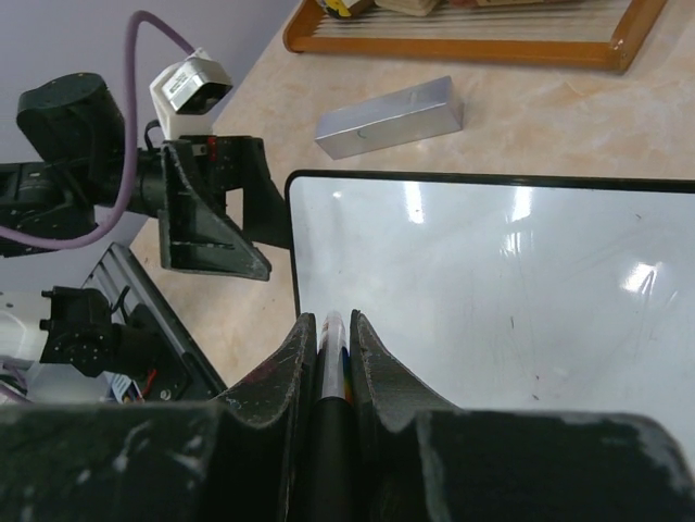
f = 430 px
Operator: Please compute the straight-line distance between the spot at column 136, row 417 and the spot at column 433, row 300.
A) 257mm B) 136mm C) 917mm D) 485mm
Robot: A
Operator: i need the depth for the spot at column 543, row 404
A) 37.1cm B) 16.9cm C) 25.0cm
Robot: C
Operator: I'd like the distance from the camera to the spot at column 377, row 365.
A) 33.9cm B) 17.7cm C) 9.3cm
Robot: C
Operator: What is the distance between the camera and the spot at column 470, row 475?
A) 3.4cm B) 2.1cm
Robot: A
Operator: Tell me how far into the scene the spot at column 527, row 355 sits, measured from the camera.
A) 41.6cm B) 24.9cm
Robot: B
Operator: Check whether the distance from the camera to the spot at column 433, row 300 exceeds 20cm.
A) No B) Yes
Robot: B
